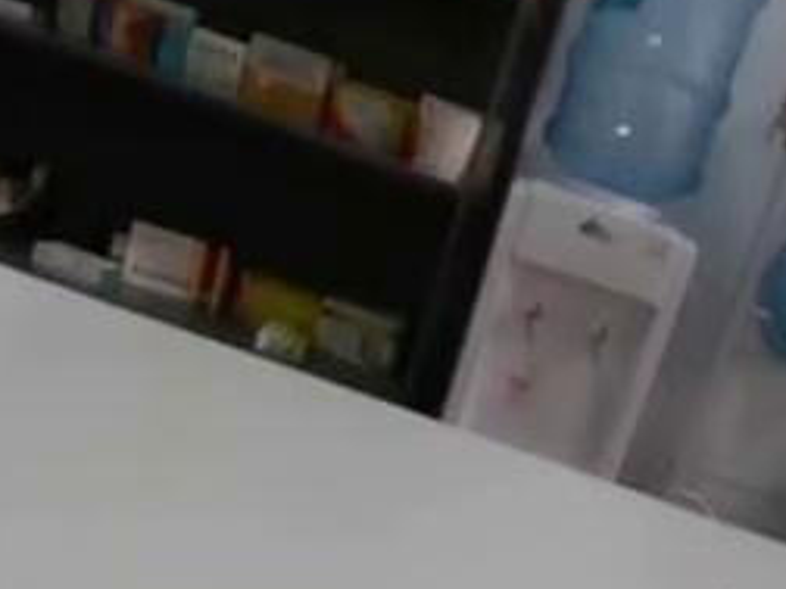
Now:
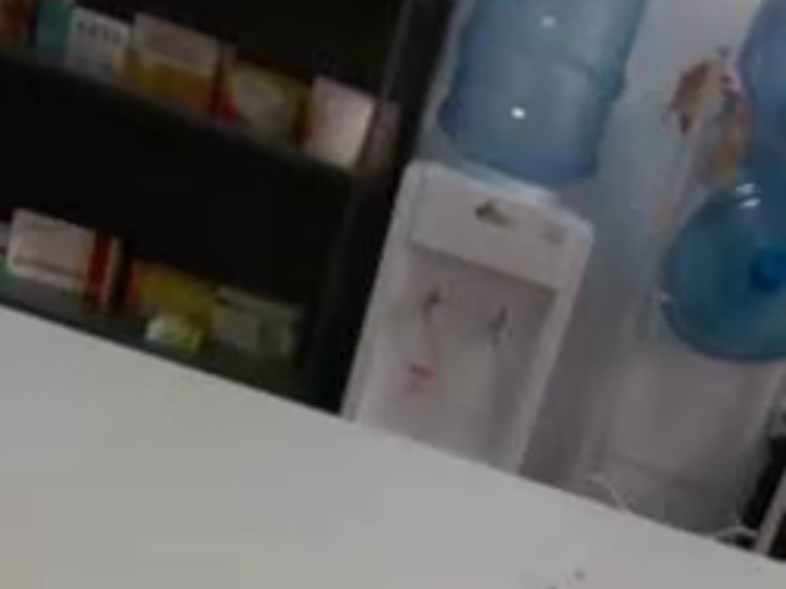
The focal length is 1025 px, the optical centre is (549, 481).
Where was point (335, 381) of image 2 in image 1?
[436, 391]
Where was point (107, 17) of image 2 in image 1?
[225, 37]
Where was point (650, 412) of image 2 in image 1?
[744, 428]
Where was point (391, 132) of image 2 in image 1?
[496, 149]
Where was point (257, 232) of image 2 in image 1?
[361, 245]
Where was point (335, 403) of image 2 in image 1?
[436, 411]
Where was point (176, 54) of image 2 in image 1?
[290, 73]
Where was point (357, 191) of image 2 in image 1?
[462, 206]
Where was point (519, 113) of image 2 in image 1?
[623, 131]
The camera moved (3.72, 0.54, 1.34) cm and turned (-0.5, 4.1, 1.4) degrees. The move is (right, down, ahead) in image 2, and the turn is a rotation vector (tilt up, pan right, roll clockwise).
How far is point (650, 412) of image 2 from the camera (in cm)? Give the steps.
Same point in image 1: (744, 428)
Lens distortion: small
Without the rotation = (744, 428) rotated by (0.5, -4.1, -1.4) degrees = (668, 416)
Parallax in x = 668 - 650 = 18 px
Pixels from centre = 668 - 549 = 119 px
Depth = (focal length * move right - pixels from centre * move ahead) / parallax = (1025 * 3.72 - 119 * 1.34) / 18 = (3813 - 159.46) / 18 = 3653.54 / 18 = 203.0 cm
